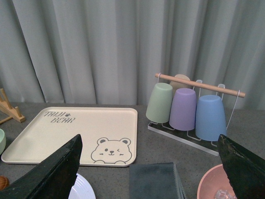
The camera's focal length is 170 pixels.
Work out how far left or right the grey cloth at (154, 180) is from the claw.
44 millimetres to the right
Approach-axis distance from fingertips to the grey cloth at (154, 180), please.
approx. 168 millimetres
